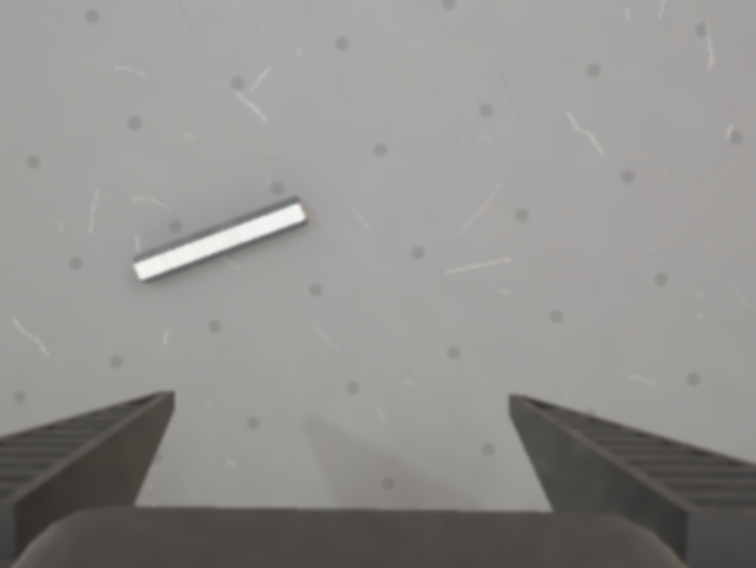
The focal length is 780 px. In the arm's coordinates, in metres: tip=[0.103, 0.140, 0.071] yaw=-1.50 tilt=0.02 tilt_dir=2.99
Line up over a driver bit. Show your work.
Driver bit: pixel (221, 240)
Going straight down, the gripper lands at: (340, 338)
Gap right in the picture ≈ -0.031 m
Gap up in the picture ≈ 0.027 m
Picture right, in the arm's axes = (cos(yaw), sin(yaw)) = (cos(-1.50), sin(-1.50)) = (0.071, -0.997)
Picture up, in the arm's axes = (-sin(yaw), cos(yaw)) = (0.997, 0.071)
Move = gap right × picture right + gap up × picture up = -0.031 × (0.071, -0.997) + 0.027 × (0.997, 0.071) = (0.025, 0.033) m
New position = tip + move = (0.103, 0.140) + (0.025, 0.033) = (0.128, 0.173) m
Distance to move = √(0.025² + 0.033²) = 0.041 m
Lined up before moving (within 0.02 m)? 0.041 ≥ 0.02, so no
